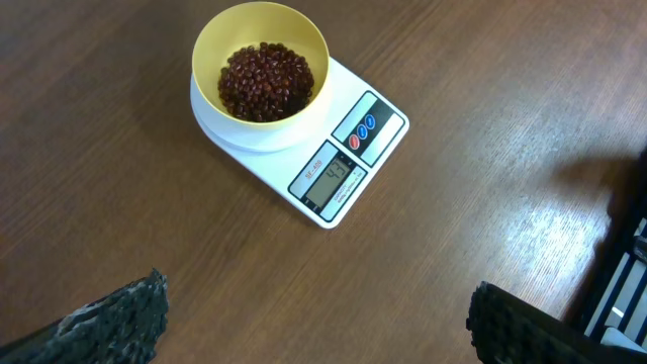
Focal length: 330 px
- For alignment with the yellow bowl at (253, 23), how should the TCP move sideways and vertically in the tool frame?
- 2.7 in to the left; 2.8 in up
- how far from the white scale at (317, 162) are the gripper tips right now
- 9.7 in
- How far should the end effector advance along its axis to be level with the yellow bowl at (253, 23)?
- 11.0 in
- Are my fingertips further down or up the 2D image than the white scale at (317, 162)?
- down
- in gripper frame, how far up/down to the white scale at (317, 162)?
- 2.3 in down
